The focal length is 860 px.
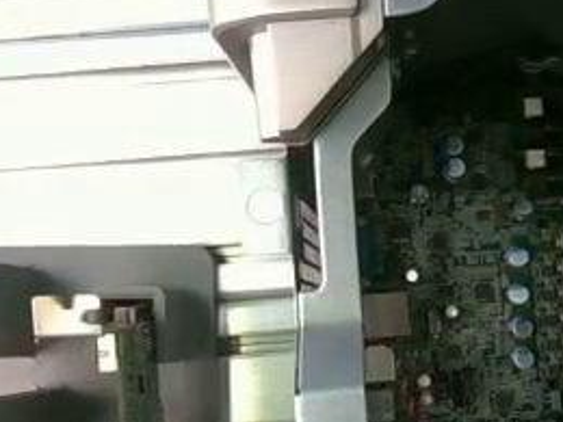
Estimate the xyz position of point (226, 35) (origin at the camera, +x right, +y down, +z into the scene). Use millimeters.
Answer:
(-12, -42, 224)

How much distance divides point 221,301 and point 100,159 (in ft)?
0.266

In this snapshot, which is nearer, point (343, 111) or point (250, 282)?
point (343, 111)

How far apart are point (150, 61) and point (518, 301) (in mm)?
189

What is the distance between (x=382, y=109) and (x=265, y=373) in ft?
0.591

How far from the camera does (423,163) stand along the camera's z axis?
1.153 ft

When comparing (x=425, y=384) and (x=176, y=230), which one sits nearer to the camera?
(x=425, y=384)

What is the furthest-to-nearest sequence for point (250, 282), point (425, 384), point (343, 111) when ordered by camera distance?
point (250, 282), point (425, 384), point (343, 111)

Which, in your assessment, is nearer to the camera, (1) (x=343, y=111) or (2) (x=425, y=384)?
(1) (x=343, y=111)

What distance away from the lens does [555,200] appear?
0.340 metres

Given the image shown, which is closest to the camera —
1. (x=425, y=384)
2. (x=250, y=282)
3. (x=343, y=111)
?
(x=343, y=111)

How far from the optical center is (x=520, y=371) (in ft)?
1.096

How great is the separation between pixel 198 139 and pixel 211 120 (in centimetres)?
1.0

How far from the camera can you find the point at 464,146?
349 millimetres

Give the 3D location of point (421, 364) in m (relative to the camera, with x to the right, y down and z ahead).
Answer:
(0.057, 0.062, 0.340)

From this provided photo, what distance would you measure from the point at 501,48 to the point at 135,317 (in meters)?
0.165

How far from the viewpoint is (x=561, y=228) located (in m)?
0.338

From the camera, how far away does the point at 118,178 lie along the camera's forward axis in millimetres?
392

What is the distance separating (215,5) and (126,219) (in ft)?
0.598

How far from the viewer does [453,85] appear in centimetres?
34.1

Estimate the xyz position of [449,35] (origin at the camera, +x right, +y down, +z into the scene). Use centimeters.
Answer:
(5.5, -5.7, 28.3)

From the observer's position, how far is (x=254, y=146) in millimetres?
383

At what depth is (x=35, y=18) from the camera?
406mm
